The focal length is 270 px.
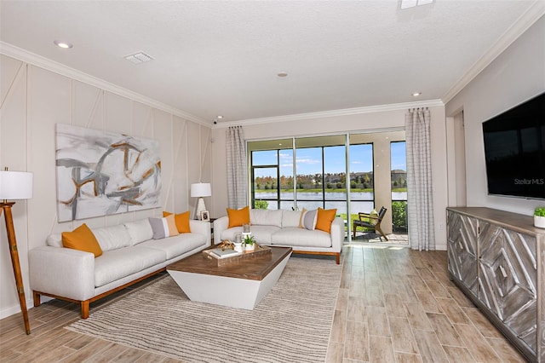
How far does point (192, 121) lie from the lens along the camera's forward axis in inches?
225

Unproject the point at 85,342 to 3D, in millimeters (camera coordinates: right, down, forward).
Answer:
(-1574, 1352, 2234)

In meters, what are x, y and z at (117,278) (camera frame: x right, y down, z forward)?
(-1.71, 1.06, 2.92)

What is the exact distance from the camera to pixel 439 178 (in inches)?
197

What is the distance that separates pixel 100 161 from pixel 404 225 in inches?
216

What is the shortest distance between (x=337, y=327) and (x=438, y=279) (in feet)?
6.27

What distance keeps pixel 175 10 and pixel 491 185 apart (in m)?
3.66

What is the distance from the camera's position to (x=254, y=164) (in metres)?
6.43

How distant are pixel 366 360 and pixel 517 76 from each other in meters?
2.98

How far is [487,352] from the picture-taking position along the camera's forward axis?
2.01m

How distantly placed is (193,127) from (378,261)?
4.48 metres

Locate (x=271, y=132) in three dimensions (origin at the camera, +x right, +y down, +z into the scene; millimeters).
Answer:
(-29, -1130, 6121)

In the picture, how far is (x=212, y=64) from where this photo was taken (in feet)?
10.5

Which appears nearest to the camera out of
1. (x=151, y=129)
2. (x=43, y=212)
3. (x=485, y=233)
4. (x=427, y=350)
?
(x=427, y=350)

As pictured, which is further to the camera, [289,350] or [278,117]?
[278,117]

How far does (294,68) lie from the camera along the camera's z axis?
3391 mm

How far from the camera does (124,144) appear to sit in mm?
4043

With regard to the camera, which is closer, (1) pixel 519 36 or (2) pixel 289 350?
(2) pixel 289 350

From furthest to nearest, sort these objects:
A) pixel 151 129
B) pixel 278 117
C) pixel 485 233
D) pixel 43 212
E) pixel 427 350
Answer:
pixel 278 117 > pixel 151 129 > pixel 43 212 > pixel 485 233 > pixel 427 350

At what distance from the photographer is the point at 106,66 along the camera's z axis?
3.20 m

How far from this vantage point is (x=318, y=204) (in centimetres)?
592

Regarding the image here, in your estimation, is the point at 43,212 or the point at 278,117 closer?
the point at 43,212

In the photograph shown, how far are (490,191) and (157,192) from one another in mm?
4788
